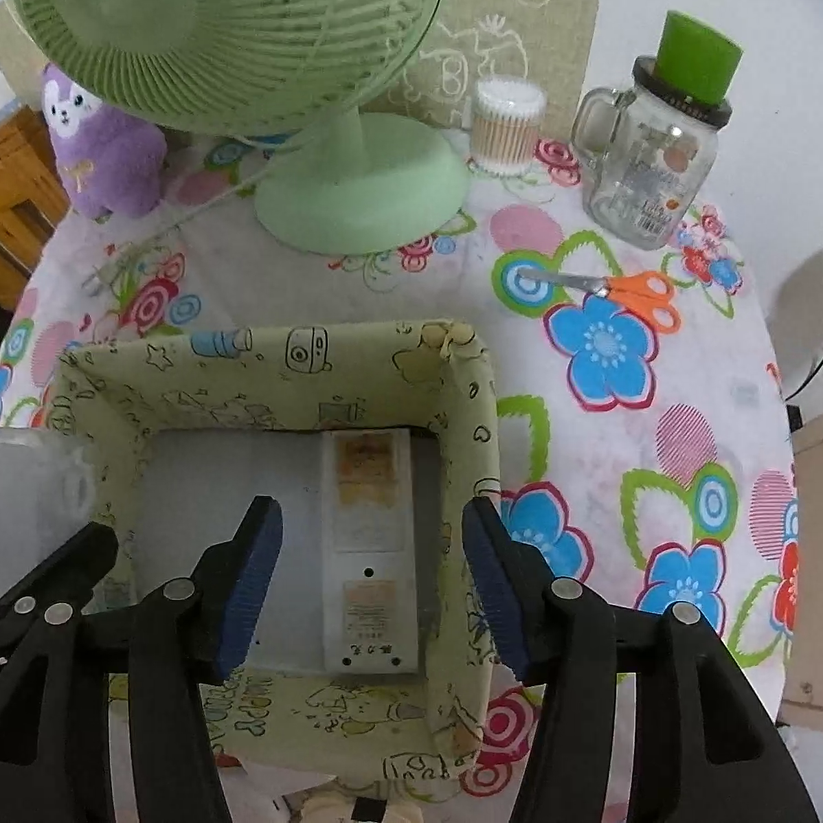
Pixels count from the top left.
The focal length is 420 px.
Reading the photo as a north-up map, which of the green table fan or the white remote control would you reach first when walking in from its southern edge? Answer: the white remote control
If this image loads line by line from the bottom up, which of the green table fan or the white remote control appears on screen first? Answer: the white remote control
